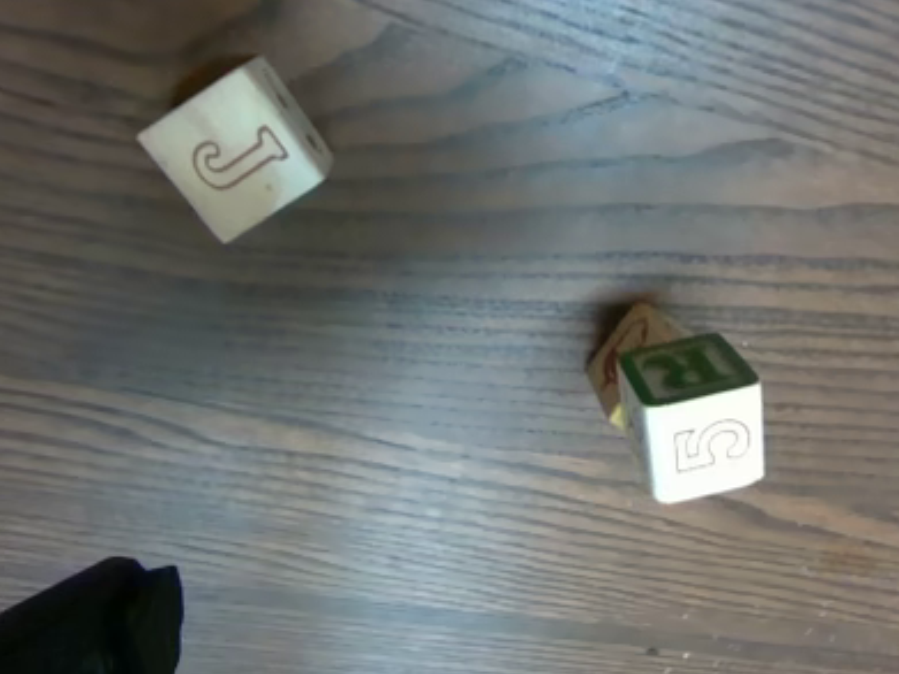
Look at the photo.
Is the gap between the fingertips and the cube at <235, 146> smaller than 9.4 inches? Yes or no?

yes

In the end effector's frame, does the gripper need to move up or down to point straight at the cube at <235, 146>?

up

